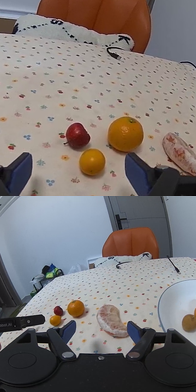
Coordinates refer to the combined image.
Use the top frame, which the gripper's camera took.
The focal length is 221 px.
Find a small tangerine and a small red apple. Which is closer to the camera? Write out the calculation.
Small tangerine: pixel (92, 161), depth: about 19.1 cm
Small red apple: pixel (78, 135), depth: about 21.5 cm
Compare the depths: 19.1 < 21.5
Answer: small tangerine
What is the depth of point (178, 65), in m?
0.577
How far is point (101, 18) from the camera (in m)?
0.911
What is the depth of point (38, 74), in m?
0.333
